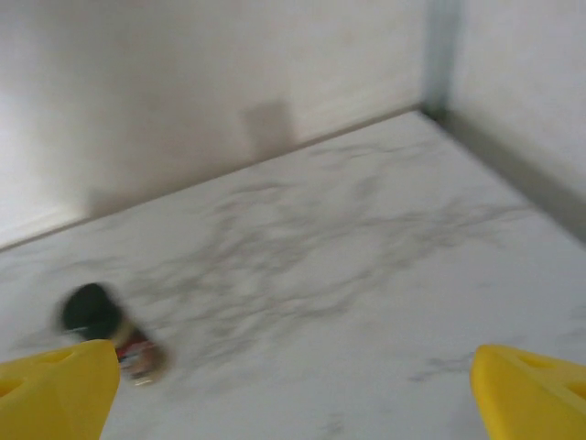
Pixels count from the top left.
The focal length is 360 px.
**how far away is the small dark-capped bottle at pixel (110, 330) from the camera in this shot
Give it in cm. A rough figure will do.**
26 centimeters

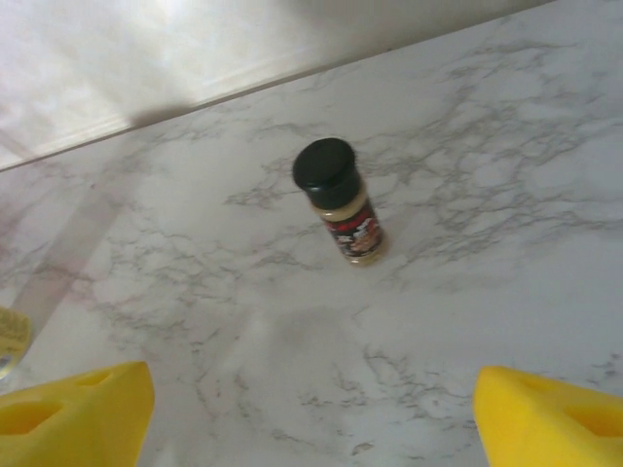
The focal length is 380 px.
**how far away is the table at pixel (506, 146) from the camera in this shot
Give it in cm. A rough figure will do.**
31 centimeters

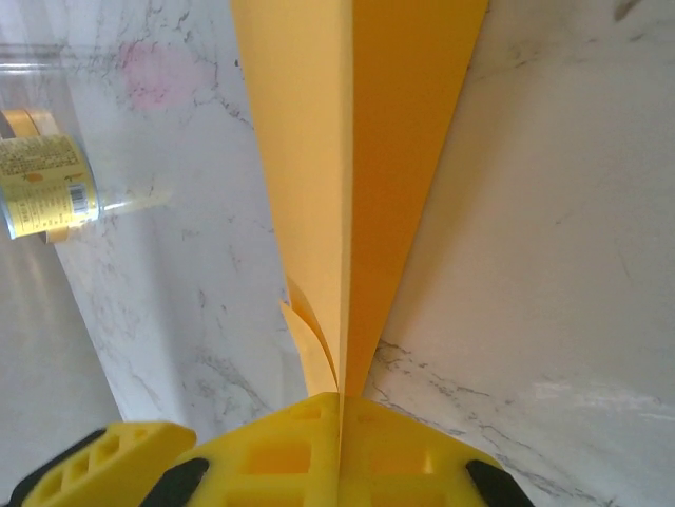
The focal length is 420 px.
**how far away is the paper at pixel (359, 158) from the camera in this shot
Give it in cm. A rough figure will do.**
10 centimeters

